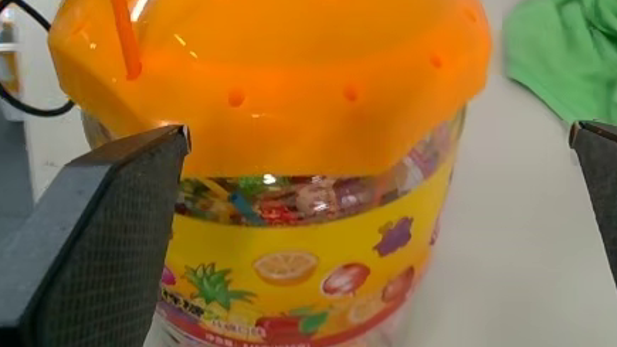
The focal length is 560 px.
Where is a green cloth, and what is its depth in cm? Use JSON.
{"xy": [610, 51], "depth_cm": 52.4}
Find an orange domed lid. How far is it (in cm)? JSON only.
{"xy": [311, 40], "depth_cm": 15.3}
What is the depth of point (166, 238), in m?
0.091
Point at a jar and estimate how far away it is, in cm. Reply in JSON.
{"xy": [319, 167], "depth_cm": 15.8}
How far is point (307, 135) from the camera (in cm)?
15.2
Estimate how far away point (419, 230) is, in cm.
20.5
